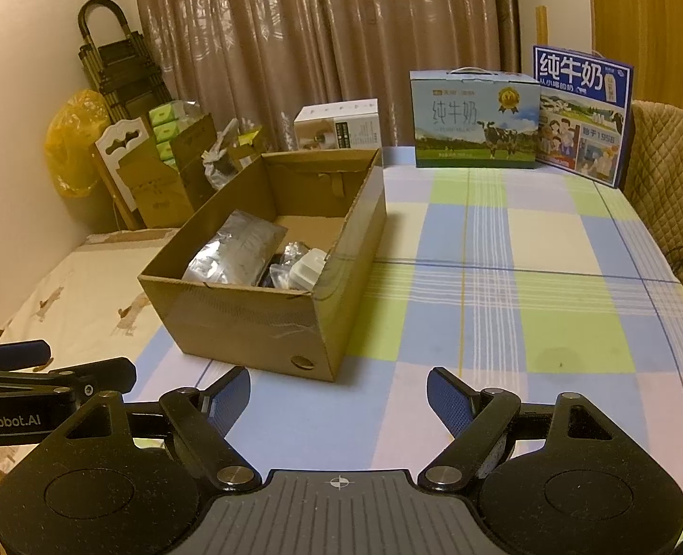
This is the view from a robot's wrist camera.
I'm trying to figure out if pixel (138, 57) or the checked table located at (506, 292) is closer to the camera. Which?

The checked table located at (506, 292).

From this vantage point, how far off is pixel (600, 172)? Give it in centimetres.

~60.3cm.

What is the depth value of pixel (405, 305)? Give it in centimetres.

~44.5cm.

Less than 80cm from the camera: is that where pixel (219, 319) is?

Yep.

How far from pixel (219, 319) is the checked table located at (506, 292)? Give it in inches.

~14.0in.

